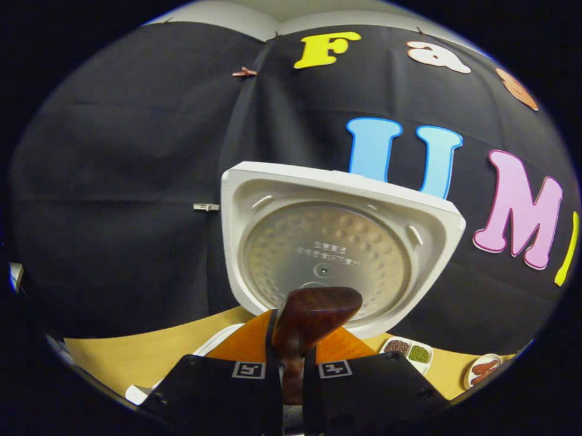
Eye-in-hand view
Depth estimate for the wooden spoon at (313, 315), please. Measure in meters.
0.067
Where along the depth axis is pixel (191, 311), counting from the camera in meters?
0.858
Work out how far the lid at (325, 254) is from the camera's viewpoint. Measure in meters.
0.192
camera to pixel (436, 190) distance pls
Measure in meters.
0.403
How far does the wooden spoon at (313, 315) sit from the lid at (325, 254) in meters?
0.128
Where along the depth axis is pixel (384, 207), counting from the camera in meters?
0.152
